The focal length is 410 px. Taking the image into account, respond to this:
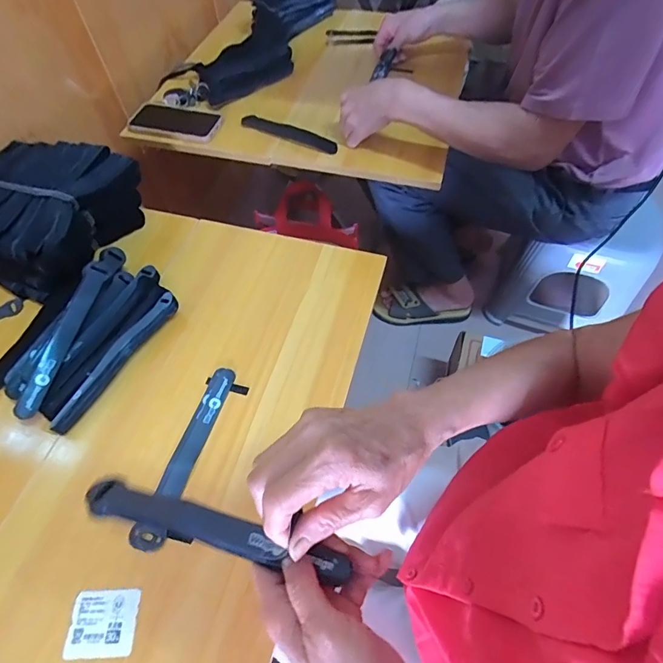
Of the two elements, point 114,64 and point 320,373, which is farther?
point 114,64

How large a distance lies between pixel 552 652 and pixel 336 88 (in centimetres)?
107.1

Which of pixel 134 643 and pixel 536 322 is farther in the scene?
pixel 536 322

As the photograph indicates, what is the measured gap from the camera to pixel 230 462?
44.3 cm

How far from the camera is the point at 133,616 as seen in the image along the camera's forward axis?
37.4cm

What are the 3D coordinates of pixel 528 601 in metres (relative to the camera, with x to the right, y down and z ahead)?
(0.128, 0.175, 0.267)

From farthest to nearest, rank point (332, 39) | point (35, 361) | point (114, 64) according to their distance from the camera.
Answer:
point (332, 39) > point (114, 64) > point (35, 361)

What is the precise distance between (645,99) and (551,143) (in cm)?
15.5

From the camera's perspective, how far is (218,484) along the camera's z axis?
0.428 meters

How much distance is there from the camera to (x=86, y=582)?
0.387 m

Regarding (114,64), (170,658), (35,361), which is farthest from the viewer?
(114,64)

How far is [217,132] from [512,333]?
2.866 feet

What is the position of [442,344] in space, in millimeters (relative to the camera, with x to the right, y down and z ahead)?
(298, 35, 1106)

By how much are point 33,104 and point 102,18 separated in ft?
0.667

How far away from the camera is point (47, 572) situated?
38.7 cm

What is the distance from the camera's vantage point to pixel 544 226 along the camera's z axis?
0.767 meters

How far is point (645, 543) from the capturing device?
0.582 ft

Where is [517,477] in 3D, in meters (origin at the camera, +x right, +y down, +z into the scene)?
(0.145, 0.114, 0.320)

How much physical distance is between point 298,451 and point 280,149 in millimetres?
651

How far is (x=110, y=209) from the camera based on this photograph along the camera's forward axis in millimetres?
594

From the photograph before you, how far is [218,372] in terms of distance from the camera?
0.498m

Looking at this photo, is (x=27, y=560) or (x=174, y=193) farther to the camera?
(x=174, y=193)

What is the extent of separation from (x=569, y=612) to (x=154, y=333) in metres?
0.493
